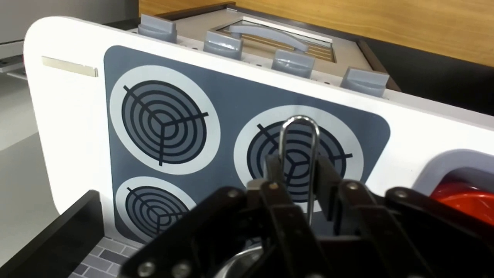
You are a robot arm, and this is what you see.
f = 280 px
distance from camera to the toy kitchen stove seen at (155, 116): 10.7 inches
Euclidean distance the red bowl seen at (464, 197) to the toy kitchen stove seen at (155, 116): 11.6 inches
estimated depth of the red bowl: 10.1 inches
